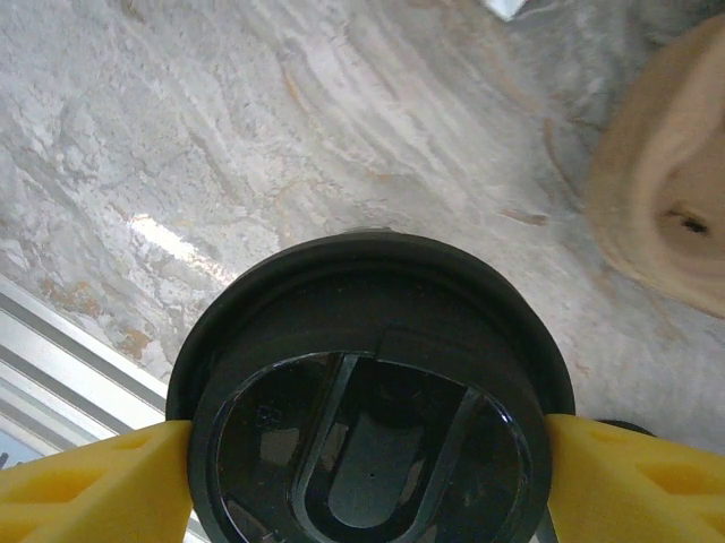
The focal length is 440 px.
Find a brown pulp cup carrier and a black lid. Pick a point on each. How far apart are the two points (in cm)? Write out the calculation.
Brown pulp cup carrier: at (655, 189), depth ~ 14.9 cm
Black lid: at (378, 381), depth ~ 8.5 cm
Difference in the image plane ~ 10.8 cm
Depth difference = 14.9 - 8.5 = 6.4 cm
Distance = sqrt(difference in the image plane**2 + depth difference**2) = sqrt(10.8**2 + 6.4**2) = 12.6 cm
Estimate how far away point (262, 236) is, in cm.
24.1
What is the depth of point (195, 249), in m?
0.24
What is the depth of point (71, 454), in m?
0.07
